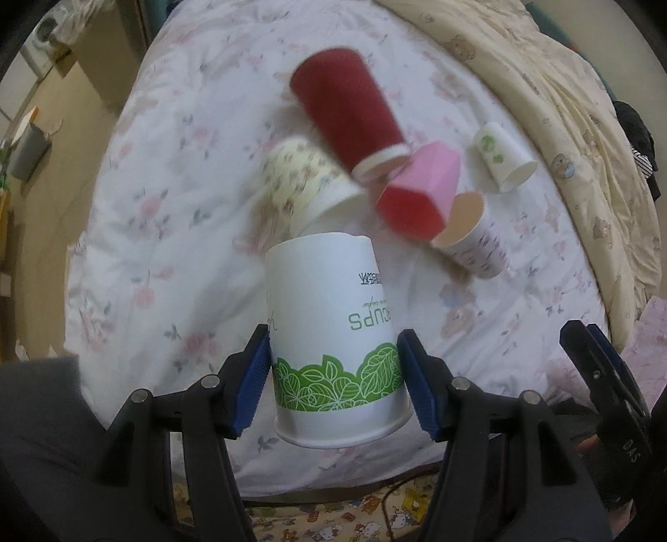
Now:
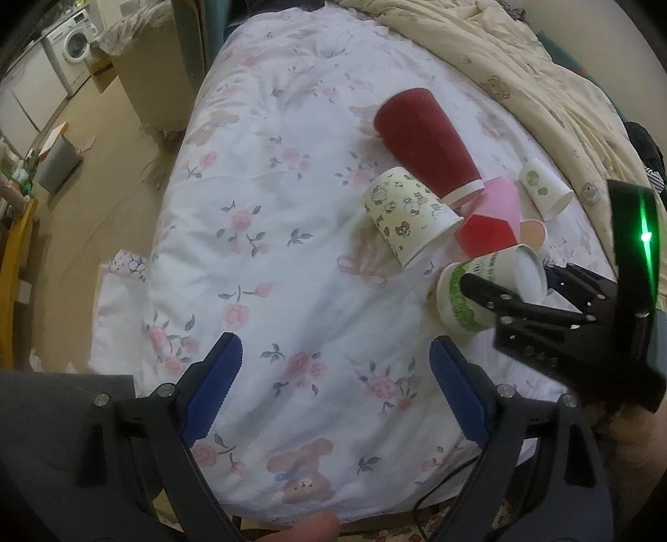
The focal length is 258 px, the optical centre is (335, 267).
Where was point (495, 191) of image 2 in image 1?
[426, 158]
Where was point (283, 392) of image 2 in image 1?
[184, 370]
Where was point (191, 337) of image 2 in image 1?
[109, 320]
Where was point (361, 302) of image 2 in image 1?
[256, 282]
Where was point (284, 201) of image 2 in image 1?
[189, 183]
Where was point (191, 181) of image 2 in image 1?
[111, 172]
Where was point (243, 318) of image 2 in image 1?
[150, 300]
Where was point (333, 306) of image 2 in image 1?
[227, 287]
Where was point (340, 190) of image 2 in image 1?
[246, 165]
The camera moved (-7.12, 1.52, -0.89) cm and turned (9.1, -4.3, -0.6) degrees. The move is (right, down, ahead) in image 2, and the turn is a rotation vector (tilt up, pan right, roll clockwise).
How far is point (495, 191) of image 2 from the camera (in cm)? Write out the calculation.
In image 1: (426, 158)
Lens distortion: too large to triangulate
Depth ≈ 23.1 cm
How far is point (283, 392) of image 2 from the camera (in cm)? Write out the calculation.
In image 1: (184, 370)
Lens distortion: too large to triangulate
Depth ≈ 17.0 cm
